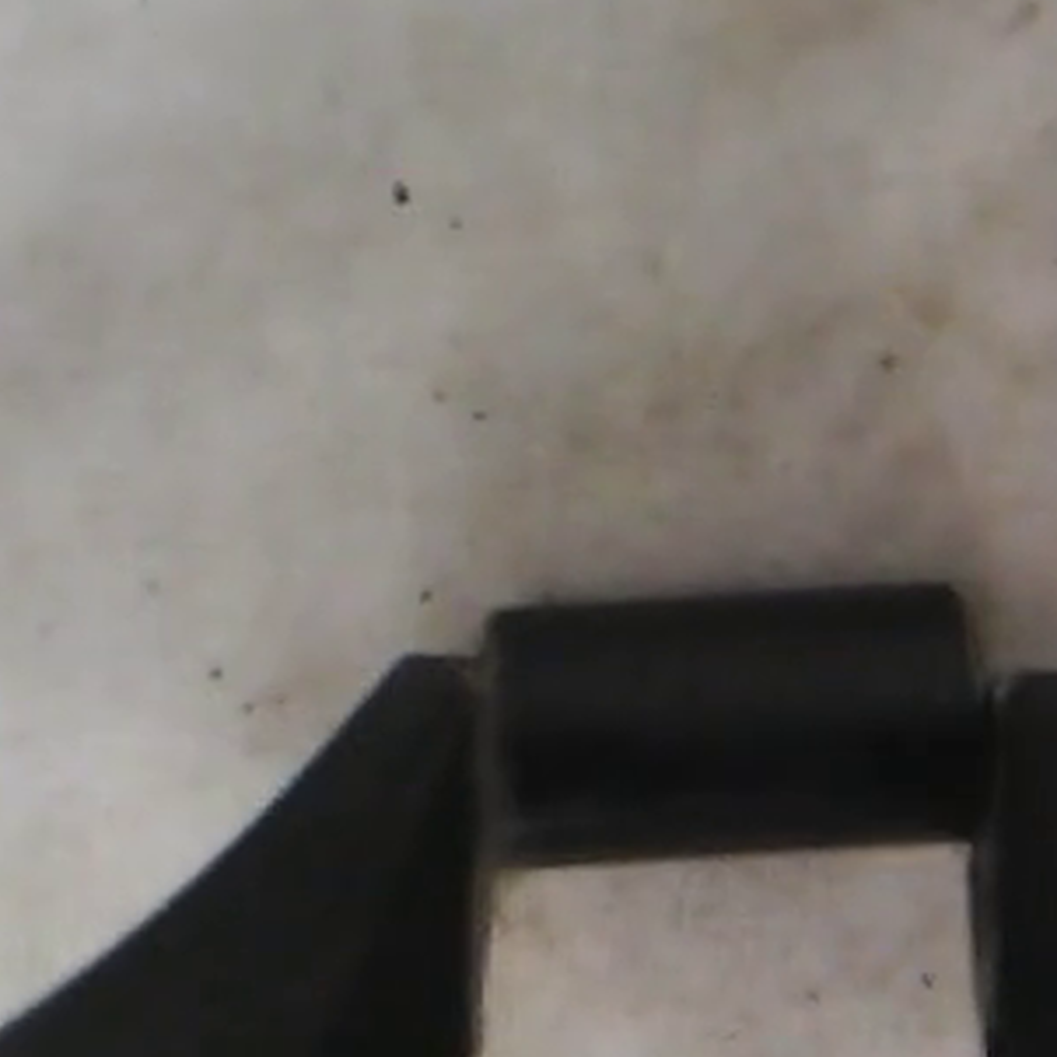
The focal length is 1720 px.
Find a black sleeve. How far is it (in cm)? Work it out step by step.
Location: (729, 726)
Endpoints: (726, 596), (740, 852)
Size in pixels = sqrt((740 - 726)^2 + (852 - 596)^2) = 256 px
Physical size: about 1.7 cm
Distance from the camera = focal length * physical size / size in pixels = 1720 * 1.7 / 256 = 11.4 cm
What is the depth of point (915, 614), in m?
0.119
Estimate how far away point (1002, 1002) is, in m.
0.108
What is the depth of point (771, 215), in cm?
12.1
